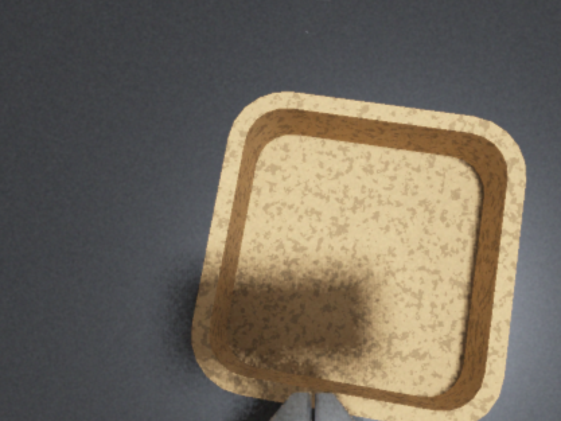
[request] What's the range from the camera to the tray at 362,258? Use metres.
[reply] 0.169
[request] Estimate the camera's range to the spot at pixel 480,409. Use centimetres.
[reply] 13.3
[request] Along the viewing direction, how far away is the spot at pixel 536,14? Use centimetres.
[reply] 18.3
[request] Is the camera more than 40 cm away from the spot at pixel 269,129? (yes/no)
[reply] no
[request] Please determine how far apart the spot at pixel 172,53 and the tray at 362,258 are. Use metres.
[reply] 0.108
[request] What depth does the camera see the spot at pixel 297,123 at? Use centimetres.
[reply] 16.9
